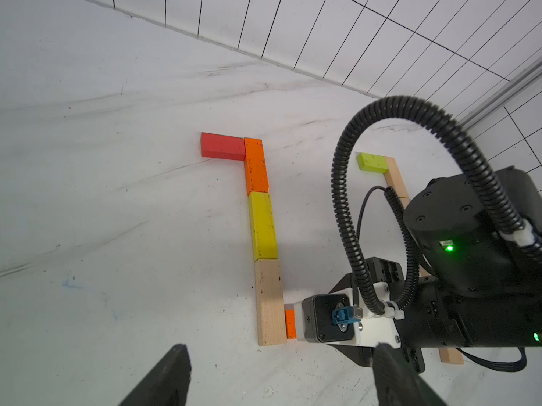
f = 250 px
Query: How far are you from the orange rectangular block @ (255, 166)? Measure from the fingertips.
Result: Roughly 11.1 inches.
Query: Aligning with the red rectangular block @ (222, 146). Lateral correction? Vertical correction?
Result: 2.9 inches to the left and 0.4 inches up in the end effector's frame.
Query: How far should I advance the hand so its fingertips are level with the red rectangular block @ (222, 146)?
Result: The red rectangular block @ (222, 146) is 11.3 inches ahead.
